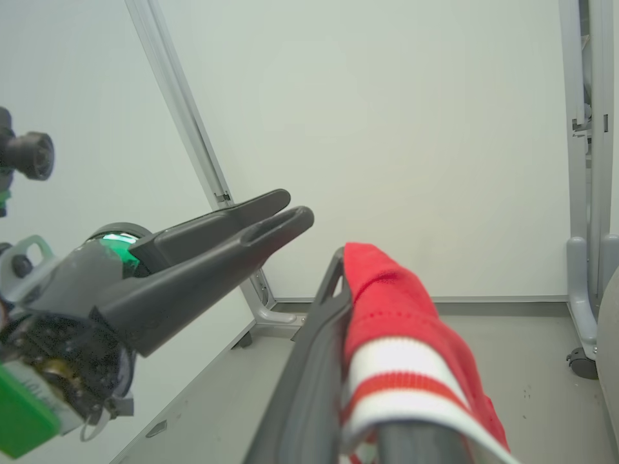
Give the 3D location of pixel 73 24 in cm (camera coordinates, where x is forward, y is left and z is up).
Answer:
(72.4, 52.0, 45.9)

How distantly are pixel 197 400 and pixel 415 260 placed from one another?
0.73 m

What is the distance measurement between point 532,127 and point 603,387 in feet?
1.65

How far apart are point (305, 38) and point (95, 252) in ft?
2.57

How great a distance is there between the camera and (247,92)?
90.5 cm

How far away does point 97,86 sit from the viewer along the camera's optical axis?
0.76 m

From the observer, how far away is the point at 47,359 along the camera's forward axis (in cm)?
11.3

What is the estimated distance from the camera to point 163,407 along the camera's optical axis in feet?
2.74

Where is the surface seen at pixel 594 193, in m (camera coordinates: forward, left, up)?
(0.601, -0.610, 0.084)

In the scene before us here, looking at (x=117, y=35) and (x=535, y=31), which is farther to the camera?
(x=117, y=35)

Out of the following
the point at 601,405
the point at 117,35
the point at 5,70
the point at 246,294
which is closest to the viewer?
the point at 601,405

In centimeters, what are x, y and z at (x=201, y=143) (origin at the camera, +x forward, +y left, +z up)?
(100.8, 32.9, 27.2)

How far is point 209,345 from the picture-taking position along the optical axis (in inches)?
37.48

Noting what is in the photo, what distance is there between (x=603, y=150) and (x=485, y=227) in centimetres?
28.5

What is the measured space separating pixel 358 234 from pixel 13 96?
2.659ft

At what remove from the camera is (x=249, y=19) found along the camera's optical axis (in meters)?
0.81

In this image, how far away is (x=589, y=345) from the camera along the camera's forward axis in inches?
22.56

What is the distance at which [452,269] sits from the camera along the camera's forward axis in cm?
82.2

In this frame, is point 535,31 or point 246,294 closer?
point 535,31

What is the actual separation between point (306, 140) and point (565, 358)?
0.82 metres

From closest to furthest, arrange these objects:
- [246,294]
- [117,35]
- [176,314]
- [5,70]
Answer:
[176,314] → [5,70] → [117,35] → [246,294]

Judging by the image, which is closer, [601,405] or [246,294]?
[601,405]

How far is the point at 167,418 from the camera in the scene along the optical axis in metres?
0.90
